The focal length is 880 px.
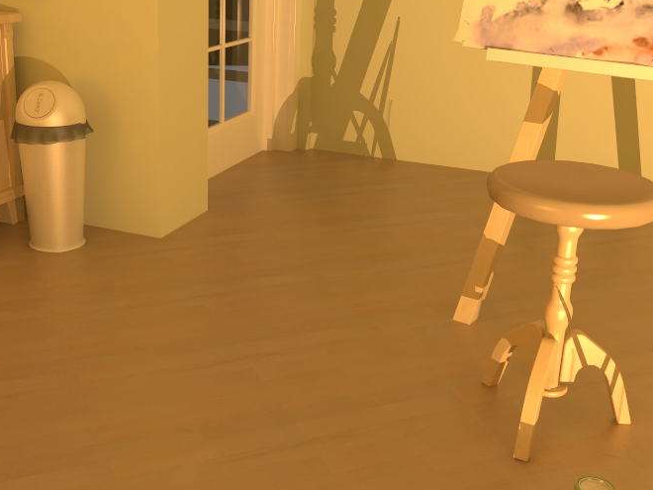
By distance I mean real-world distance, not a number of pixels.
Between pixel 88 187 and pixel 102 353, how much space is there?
980 mm

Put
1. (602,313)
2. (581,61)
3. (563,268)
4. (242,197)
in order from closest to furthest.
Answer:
(563,268)
(581,61)
(602,313)
(242,197)

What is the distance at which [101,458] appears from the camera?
69.3 inches

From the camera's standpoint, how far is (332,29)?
13.0ft

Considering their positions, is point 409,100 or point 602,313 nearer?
point 602,313

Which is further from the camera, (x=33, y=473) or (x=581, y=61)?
(x=581, y=61)

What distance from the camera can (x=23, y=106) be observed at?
2.63 metres

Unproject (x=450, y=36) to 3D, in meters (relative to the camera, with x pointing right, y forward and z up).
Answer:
(0.54, 3.79, 0.91)

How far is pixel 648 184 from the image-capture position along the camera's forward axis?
1.80 metres

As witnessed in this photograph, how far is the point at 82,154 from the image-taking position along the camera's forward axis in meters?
2.75

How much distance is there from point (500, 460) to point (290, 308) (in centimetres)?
83

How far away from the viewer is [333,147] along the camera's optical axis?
414 cm

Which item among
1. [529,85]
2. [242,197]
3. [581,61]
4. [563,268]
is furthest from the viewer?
[529,85]

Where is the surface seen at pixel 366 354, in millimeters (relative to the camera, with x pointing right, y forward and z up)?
(100, 2233, -275)

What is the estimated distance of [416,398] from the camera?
2.05m

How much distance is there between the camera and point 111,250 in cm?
282

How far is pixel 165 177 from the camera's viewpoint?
9.54 ft

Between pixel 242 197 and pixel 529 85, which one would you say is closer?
pixel 242 197

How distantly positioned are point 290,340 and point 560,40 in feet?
3.32

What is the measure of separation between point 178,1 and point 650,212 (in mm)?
1719

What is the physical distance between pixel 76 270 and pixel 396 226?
3.77 ft

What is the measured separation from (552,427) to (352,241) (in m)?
1.19

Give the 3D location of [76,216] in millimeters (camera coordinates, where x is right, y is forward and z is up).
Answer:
(-804, 2791, 92)
